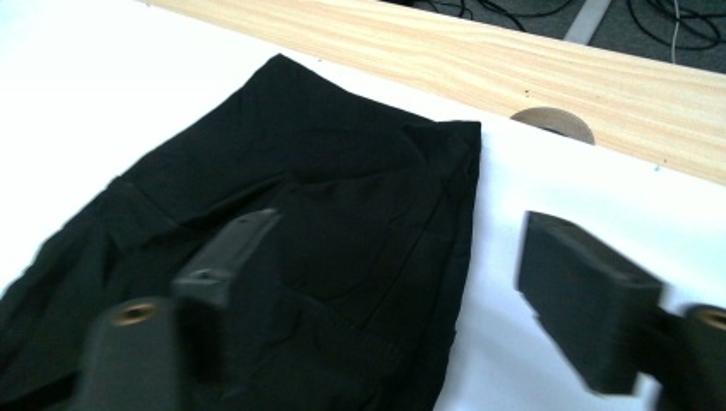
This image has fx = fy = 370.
How much distance separates the camera from the point at column 617, row 322? Use a full sentence. The camera is separated from the point at column 617, row 322 by 6.5 centimeters.
Now find how far the point at column 617, row 322 is from the cloth located at column 326, row 223. Use a full sentence. Between the cloth located at column 326, row 223 and the point at column 617, row 322, the distance is 11.8 centimeters.
Is the point at column 182, row 256 nearer the camera than the point at column 682, row 23 is? yes
